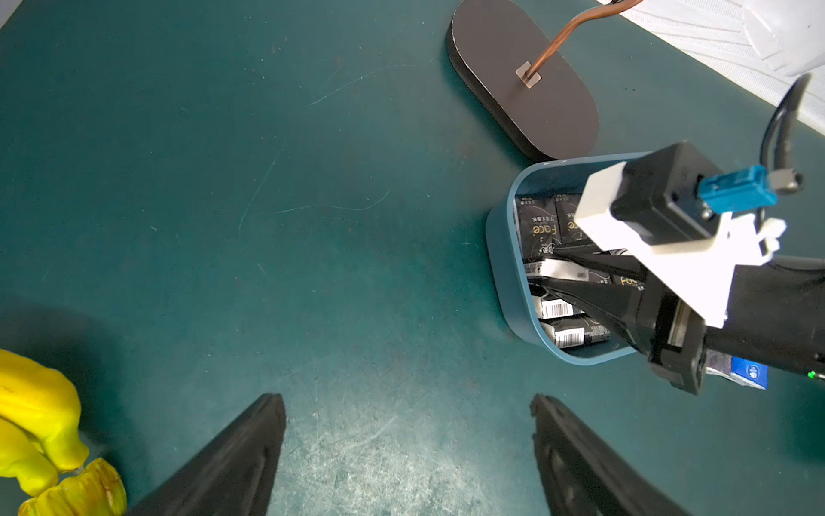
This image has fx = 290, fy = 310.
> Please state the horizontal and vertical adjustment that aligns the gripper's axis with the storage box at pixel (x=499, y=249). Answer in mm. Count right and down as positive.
(83, 30)
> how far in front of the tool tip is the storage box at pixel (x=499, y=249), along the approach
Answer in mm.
174
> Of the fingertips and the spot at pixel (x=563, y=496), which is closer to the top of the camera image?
the fingertips
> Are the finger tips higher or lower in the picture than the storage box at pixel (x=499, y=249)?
lower
